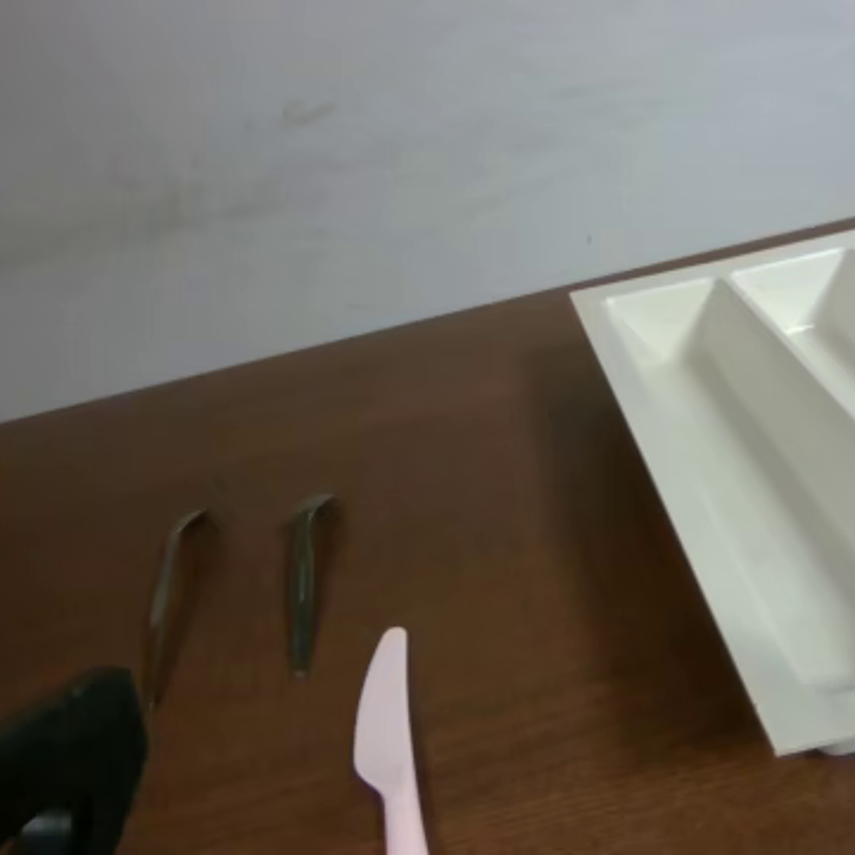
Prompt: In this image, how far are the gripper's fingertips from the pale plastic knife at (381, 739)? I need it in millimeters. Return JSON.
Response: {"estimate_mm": 219}

